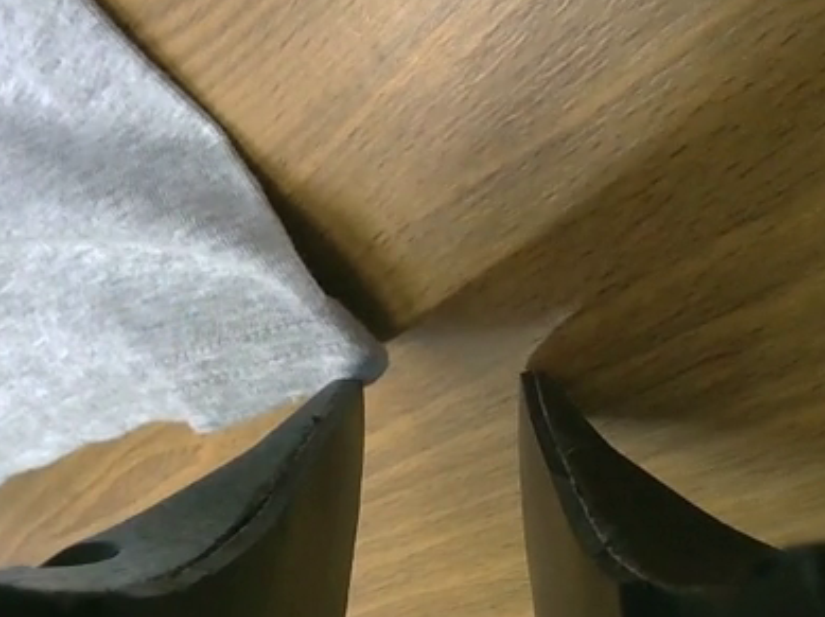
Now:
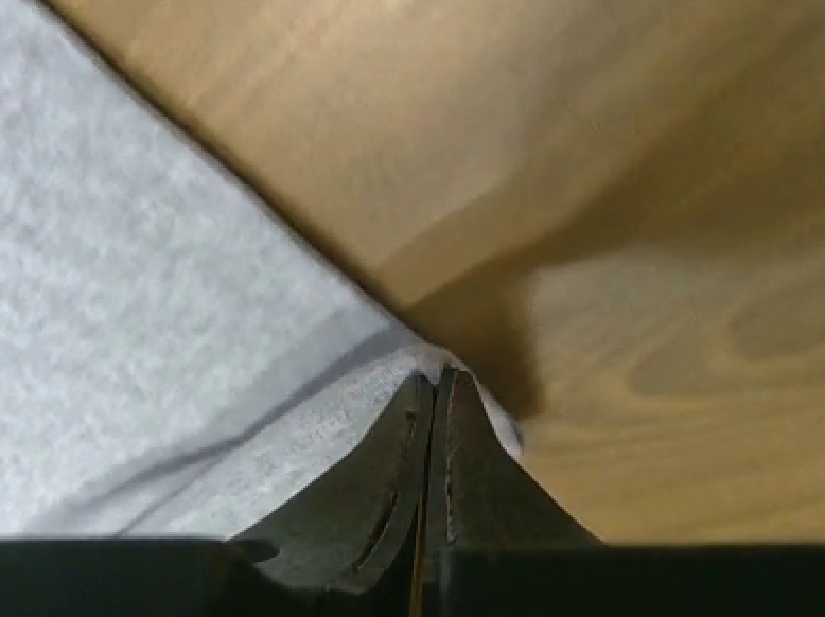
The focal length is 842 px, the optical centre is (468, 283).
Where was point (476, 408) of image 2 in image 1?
on the gripper
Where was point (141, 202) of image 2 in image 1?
out of view
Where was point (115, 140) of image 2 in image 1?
out of view
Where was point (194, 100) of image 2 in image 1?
out of view
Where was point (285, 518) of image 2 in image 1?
on the gripper
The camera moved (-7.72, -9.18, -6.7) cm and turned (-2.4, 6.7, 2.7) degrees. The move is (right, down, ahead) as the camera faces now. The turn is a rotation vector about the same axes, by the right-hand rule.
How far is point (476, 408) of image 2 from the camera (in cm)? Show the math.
In image 1: it moves with the camera, so can't triangulate
Estimated depth ≈ 12.3 cm
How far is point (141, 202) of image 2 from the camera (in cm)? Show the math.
In image 1: out of view, so can't triangulate
Estimated depth ≈ 18.3 cm
